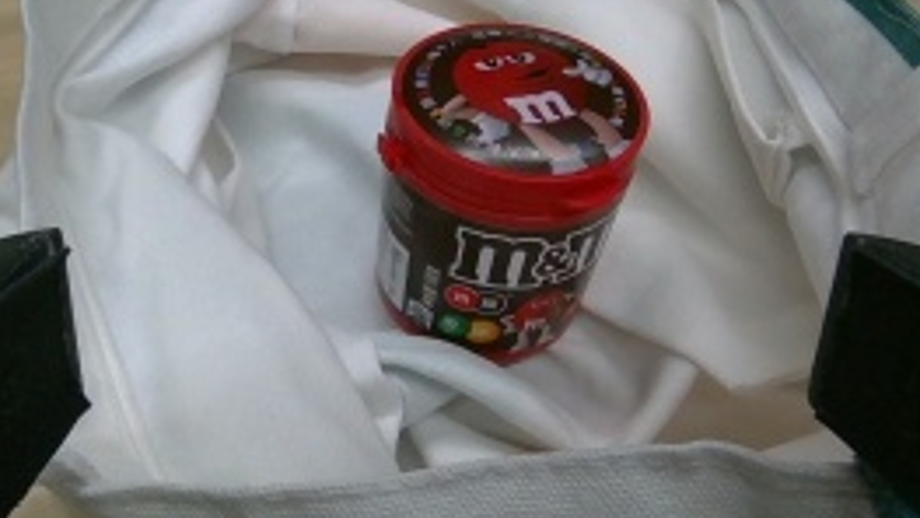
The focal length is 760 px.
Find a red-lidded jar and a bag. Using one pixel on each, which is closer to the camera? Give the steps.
Red-lidded jar: pixel (519, 117), depth ≈ 17.8 cm
Bag: pixel (411, 512), depth ≈ 10.7 cm
Depths: 10.7 < 17.8
Answer: bag
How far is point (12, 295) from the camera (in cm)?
8.0
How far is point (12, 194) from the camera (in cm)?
25.7
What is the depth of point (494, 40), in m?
0.201
